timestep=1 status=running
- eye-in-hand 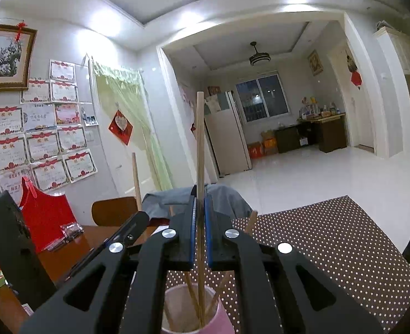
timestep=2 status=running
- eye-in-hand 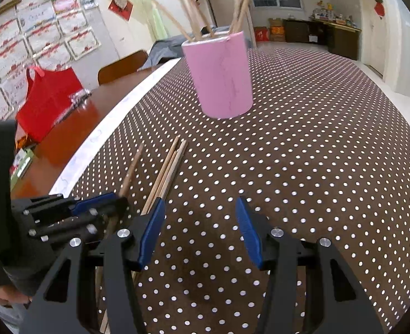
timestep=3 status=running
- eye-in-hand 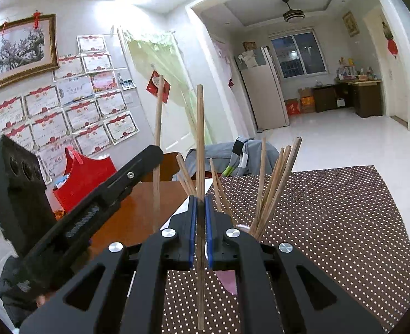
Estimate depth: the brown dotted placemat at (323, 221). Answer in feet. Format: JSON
{"answer_ft": 1.0}

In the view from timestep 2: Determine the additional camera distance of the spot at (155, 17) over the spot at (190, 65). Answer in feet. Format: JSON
{"answer_ft": 4.0}

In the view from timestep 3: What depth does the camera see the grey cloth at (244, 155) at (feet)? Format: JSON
{"answer_ft": 2.2}

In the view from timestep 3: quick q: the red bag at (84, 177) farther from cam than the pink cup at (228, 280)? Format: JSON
{"answer": true}

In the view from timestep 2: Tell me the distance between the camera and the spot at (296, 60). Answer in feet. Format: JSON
{"answer_ft": 1.1}

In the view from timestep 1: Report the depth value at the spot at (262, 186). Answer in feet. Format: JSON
{"answer_ft": 8.3}

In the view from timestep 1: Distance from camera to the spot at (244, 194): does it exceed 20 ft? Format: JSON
{"answer": false}

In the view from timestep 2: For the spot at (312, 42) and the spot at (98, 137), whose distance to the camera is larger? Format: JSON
{"answer": "spot at (312, 42)"}

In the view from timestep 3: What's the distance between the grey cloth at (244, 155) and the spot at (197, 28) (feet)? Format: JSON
{"answer_ft": 6.7}

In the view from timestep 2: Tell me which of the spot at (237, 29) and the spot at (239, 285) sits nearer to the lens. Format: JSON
{"answer": "spot at (239, 285)"}

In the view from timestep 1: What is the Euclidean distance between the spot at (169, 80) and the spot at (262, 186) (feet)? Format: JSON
{"answer_ft": 6.8}

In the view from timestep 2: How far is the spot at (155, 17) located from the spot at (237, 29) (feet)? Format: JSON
{"answer_ft": 7.1}

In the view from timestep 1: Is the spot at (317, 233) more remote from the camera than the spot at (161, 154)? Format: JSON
{"answer": false}

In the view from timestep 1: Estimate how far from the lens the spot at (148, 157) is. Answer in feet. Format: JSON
{"answer_ft": 7.0}

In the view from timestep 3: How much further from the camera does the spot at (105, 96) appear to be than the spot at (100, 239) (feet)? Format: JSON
{"answer_ft": 1.9}

